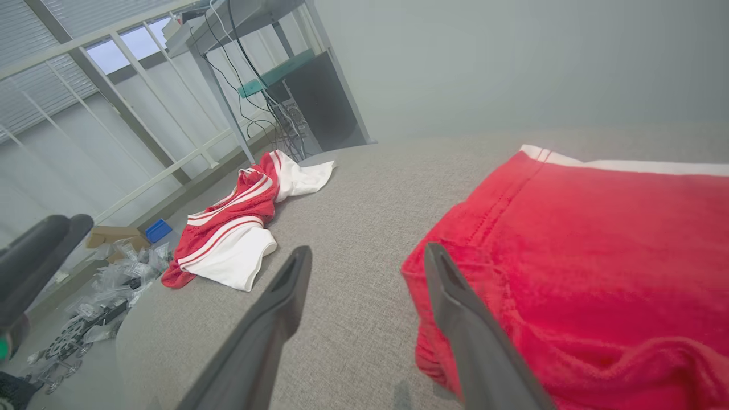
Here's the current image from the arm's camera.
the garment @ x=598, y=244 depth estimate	11.1 centimeters
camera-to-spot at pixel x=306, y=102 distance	148.6 centimeters
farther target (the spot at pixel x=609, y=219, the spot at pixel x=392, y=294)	The spot at pixel x=392, y=294
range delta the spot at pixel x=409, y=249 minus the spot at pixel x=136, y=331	-12.0 centimeters
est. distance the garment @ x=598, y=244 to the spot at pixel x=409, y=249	13.3 centimeters
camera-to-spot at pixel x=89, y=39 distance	160.4 centimeters
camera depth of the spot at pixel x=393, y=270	22.0 centimeters
